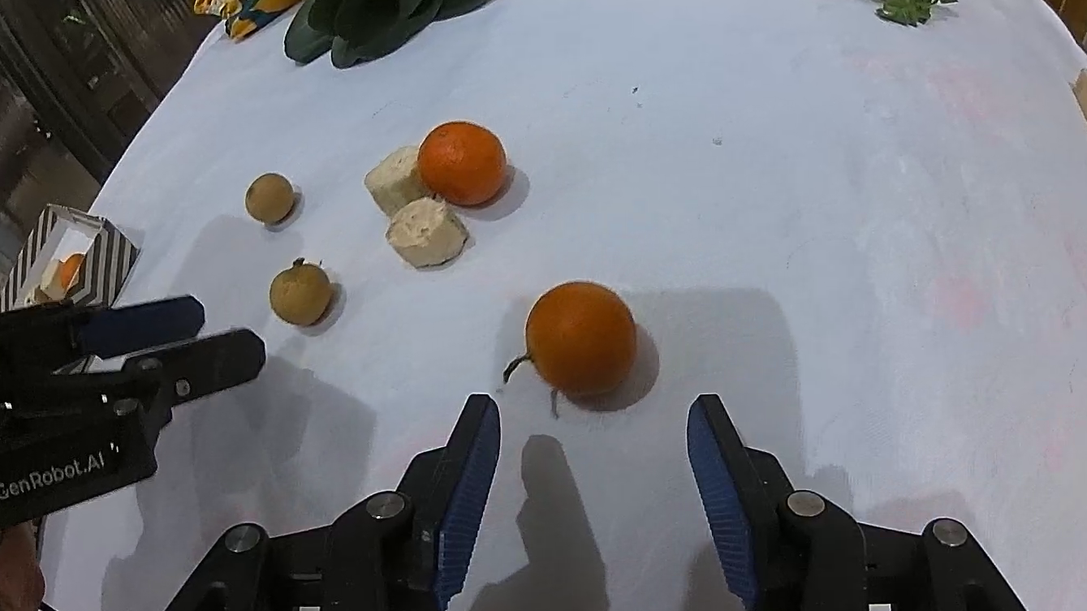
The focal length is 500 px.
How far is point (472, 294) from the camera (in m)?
0.173
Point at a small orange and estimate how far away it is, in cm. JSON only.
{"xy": [461, 158], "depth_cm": 17.0}
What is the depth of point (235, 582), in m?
0.053
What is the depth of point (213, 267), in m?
0.206
